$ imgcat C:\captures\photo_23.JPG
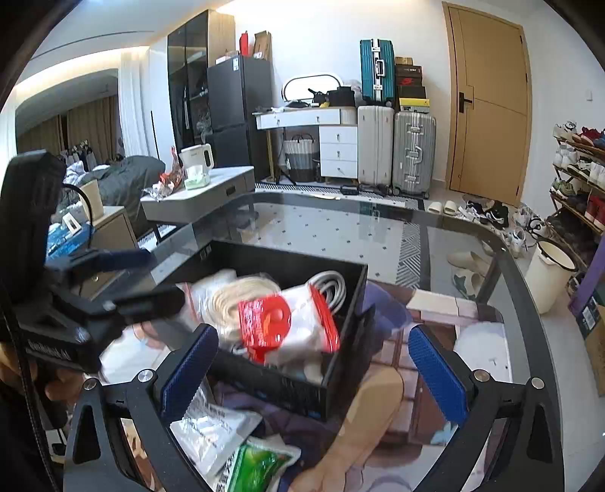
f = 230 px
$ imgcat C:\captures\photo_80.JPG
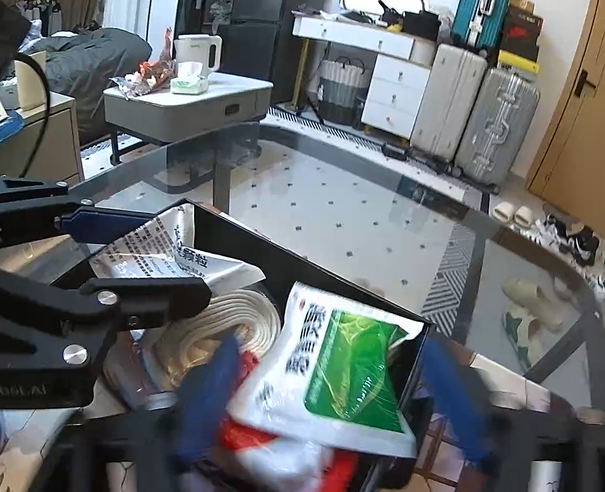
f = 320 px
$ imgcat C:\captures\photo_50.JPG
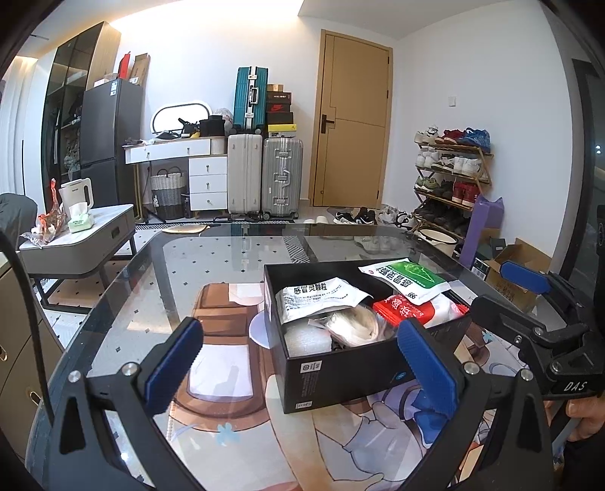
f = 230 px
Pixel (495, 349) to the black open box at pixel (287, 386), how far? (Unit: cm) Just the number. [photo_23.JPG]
22.6

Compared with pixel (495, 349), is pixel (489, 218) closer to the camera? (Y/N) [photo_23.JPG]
N

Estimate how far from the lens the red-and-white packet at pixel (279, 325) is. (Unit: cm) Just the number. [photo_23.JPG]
14.6

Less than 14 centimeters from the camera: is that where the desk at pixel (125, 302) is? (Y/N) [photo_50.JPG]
N

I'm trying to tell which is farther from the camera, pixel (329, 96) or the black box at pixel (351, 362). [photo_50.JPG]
pixel (329, 96)

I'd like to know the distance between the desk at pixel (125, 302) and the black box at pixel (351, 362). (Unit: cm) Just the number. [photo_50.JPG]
30.0

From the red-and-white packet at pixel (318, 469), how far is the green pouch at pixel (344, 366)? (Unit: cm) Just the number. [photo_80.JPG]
4.2

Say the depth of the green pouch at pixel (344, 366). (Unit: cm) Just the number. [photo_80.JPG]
11.7

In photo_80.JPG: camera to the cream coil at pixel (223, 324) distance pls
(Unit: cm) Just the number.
14.5

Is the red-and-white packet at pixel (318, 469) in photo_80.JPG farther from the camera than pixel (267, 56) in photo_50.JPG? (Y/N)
N

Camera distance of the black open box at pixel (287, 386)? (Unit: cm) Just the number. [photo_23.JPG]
12.6

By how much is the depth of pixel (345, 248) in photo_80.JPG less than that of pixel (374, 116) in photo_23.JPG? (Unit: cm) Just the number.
122.6

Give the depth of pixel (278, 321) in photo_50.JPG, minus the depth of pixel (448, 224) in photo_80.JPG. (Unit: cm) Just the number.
-25.9

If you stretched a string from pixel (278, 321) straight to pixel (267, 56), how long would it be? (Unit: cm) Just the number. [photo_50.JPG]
267.2

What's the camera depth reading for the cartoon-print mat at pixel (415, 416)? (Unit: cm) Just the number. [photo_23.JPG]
14.8

